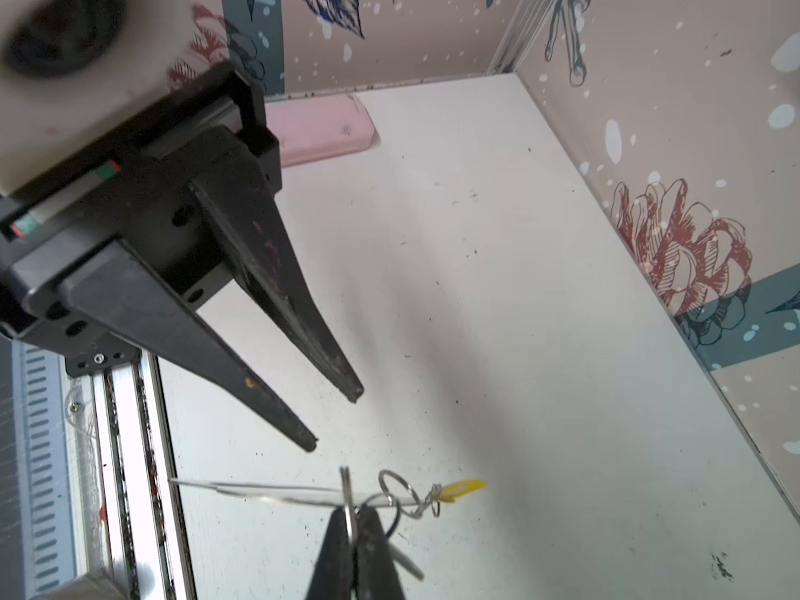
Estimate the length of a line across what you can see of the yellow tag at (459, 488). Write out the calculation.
Actual size: about 5.5 cm
Opposite edges: (439, 498), (481, 479)
Apparent size = sqrt((481 - 439)^2 + (498 - 479)^2) = 46 px
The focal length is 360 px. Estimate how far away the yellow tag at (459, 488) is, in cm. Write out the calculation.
Depth = focal length * actual size / apparent size = 360 * 5.5 / 46 = 43.0 cm
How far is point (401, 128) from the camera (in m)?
0.61
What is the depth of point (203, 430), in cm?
39.8
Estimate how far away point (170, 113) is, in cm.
10.8
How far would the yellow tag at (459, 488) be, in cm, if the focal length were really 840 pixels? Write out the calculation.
Depth = focal length * actual size / apparent size = 840 * 5.5 / 46 = 100.4 cm
